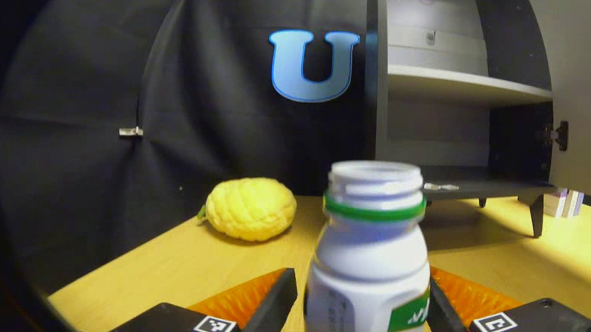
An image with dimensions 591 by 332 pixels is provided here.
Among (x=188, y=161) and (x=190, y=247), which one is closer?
(x=190, y=247)

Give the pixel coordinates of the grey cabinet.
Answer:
(455, 85)

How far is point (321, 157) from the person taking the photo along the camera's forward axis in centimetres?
78.0

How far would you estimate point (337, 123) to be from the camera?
75.7 cm

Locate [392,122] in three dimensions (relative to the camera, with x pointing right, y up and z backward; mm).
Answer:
(232, 120, -543)

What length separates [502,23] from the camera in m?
0.340

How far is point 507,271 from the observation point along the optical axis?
22.3 cm

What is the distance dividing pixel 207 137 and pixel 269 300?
792 millimetres

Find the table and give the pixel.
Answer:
(589, 267)

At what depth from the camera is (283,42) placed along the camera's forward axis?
73.3 cm

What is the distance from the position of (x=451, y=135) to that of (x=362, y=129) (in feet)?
0.973

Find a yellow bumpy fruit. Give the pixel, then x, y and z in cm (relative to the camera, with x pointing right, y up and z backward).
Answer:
[250, 208], at (-8.2, -8.4, -41.9)

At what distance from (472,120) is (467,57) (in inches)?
8.76

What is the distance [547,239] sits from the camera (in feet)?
0.836

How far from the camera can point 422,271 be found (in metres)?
0.085

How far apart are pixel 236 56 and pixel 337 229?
84.0 cm

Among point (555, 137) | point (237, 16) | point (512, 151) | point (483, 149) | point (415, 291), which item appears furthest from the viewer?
point (237, 16)

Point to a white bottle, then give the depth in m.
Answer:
[368,290], 0.081 m

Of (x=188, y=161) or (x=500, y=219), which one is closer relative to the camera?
(x=500, y=219)

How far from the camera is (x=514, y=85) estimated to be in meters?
0.245

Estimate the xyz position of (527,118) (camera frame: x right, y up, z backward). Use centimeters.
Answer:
(46.2, 10.9, -31.2)
